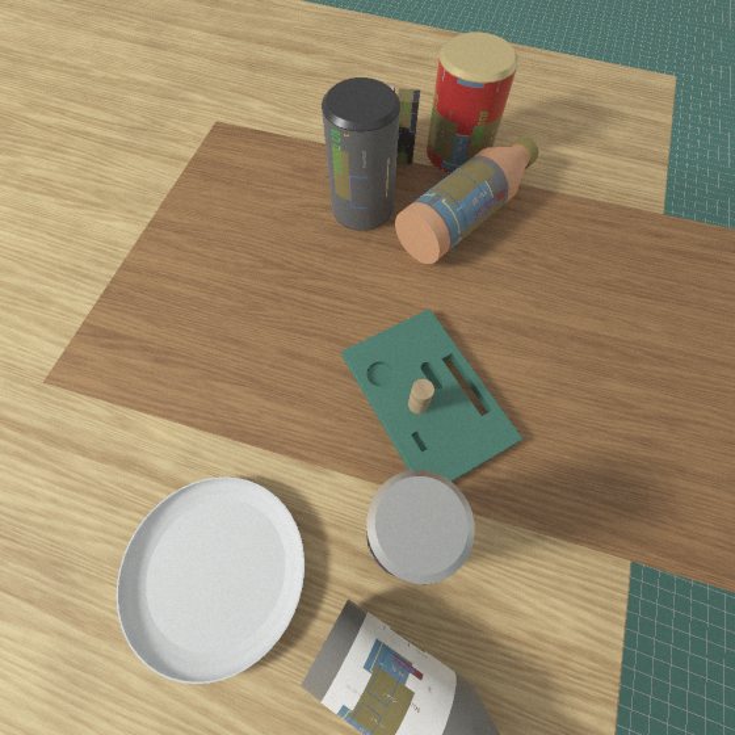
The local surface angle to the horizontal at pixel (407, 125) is 90 degrees.
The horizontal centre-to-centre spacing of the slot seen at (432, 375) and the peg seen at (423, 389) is 1.2 inches.
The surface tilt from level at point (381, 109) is 1 degree.
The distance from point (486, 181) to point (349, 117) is 5.7 inches.
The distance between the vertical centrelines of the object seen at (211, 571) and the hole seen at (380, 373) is 7.8 inches.
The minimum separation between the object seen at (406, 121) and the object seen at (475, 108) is 0.6 inches.
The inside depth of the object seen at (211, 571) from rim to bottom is 0.4 inches.
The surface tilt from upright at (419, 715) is 87 degrees.
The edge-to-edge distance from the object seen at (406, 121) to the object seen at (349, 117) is 1.8 inches.
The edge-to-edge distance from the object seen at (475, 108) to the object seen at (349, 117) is 2.7 inches.
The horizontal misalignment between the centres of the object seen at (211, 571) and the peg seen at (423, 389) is 7.9 inches.
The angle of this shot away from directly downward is 25 degrees.
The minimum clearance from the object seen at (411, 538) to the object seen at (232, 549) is 1.8 inches.
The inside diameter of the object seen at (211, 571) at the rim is 5.1 inches.
